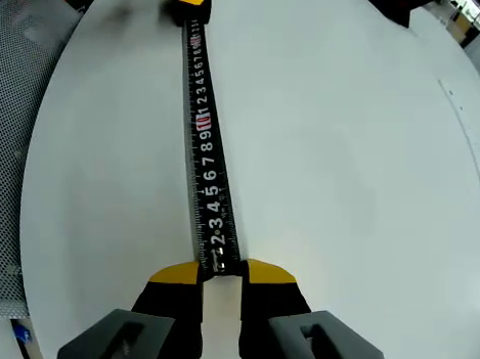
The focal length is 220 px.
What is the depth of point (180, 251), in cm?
12.9
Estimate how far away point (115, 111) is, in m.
0.17
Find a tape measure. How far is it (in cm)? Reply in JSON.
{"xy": [218, 256], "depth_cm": 11.2}
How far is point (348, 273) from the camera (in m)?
0.12
